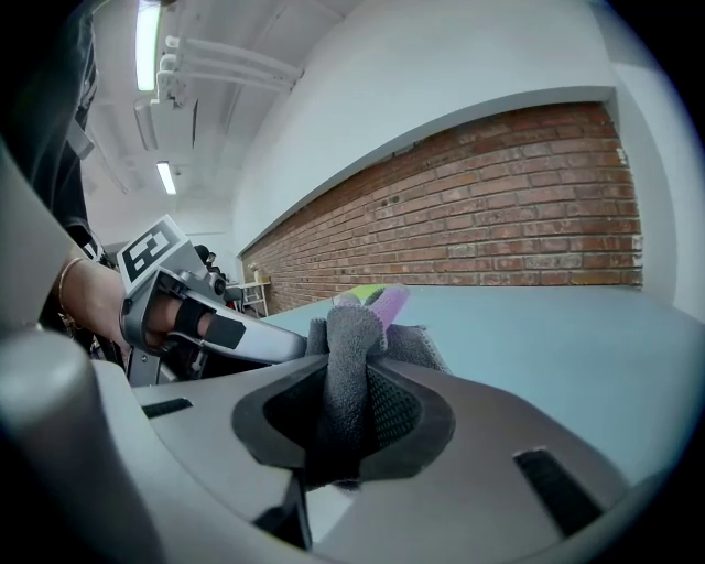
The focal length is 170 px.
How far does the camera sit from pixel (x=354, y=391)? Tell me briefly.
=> Looks like 8 cm.
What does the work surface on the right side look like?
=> It is a flat, plain, pale blue surface.
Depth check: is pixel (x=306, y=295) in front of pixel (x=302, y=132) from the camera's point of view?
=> no
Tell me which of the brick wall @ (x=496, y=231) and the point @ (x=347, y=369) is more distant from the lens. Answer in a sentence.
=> I'd go with the brick wall.
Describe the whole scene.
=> A gripper in the foreground holds a bunched grey fabric item over a pale blue surface, with purple and green pieces beside it. On the left, a person's arm reaches into a second device that has a black and white square marker on it. Behind them is a white room with a section of red brick wall and lights on the ceiling.
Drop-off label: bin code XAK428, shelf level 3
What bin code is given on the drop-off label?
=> The bin code is XAK428.
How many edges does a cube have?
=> A cube has 12 edges.
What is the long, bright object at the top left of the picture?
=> It is a ceiling light that is switched on.
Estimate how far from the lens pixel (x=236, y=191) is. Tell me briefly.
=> Around 338 cm.
